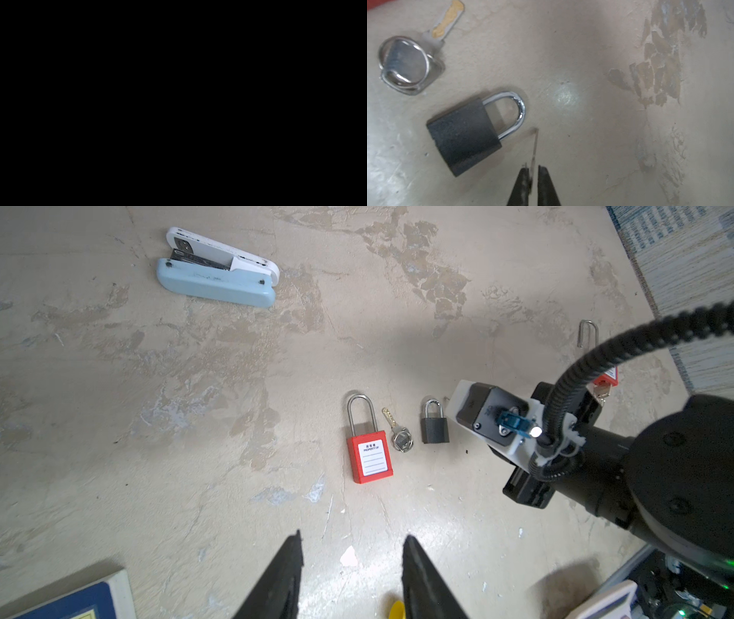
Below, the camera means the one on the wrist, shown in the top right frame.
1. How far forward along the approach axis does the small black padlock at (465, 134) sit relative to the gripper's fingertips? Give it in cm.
0.8 cm
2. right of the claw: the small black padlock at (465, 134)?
No
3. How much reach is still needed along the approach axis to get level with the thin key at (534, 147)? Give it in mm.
29 mm
